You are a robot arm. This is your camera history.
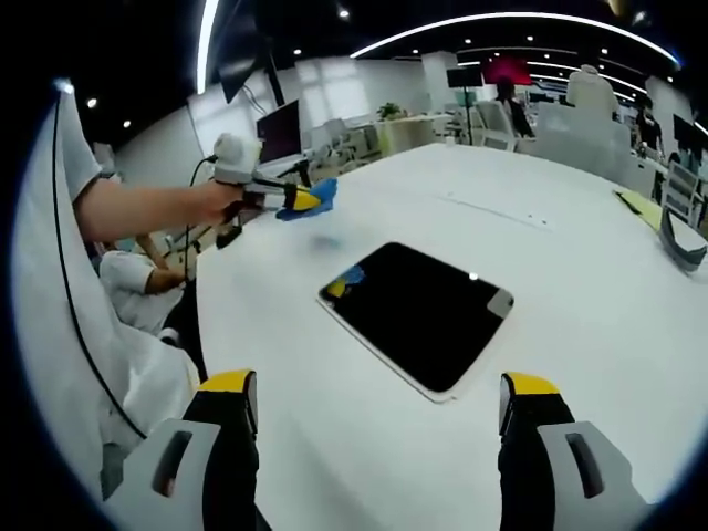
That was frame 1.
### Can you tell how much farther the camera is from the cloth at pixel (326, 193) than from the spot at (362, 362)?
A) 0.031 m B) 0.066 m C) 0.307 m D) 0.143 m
D) 0.143 m

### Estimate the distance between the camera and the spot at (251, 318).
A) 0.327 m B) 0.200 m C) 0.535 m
A) 0.327 m

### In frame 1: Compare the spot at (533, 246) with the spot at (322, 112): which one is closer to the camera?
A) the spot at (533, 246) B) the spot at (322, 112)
A) the spot at (533, 246)

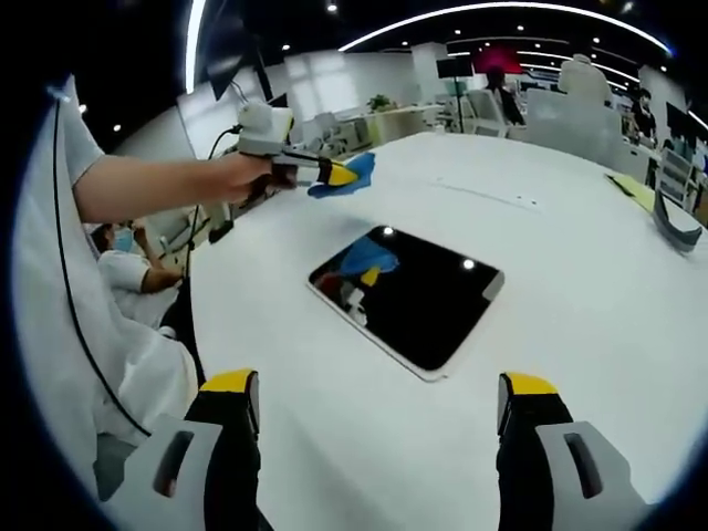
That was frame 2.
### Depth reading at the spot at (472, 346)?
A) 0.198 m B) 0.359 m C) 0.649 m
A) 0.198 m

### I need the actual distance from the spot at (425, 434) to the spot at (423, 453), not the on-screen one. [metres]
0.017 m

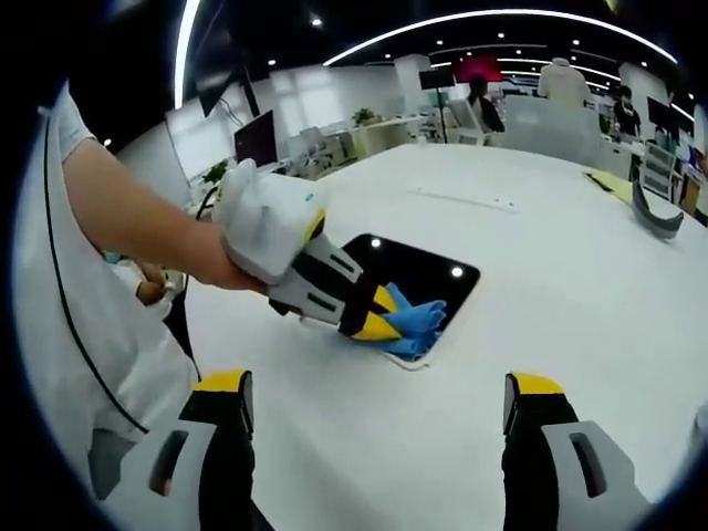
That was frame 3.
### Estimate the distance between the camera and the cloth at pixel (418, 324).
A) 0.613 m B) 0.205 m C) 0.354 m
B) 0.205 m

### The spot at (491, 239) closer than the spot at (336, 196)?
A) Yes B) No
A) Yes

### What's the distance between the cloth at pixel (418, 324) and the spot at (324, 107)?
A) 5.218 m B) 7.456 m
A) 5.218 m

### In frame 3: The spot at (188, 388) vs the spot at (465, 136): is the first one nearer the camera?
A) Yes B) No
A) Yes

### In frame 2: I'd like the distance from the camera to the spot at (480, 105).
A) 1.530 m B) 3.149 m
A) 1.530 m

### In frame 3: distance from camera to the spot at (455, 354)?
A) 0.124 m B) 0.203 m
B) 0.203 m

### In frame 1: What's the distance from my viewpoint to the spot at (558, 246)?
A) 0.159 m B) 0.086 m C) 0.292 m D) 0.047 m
C) 0.292 m

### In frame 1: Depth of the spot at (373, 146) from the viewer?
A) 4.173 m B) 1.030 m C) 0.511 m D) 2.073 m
A) 4.173 m

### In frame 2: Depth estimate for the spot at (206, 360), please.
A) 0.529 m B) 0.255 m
B) 0.255 m

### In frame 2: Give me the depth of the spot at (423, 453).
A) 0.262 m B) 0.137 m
B) 0.137 m

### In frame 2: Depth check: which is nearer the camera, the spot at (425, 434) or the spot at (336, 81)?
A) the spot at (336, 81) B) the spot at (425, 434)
B) the spot at (425, 434)

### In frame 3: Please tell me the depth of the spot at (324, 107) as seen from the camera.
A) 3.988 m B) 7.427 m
A) 3.988 m

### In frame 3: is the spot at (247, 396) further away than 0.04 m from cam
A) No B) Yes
B) Yes

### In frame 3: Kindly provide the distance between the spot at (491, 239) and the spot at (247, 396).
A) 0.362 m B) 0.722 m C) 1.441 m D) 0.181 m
A) 0.362 m

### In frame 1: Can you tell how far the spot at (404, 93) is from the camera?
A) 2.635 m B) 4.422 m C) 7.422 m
B) 4.422 m

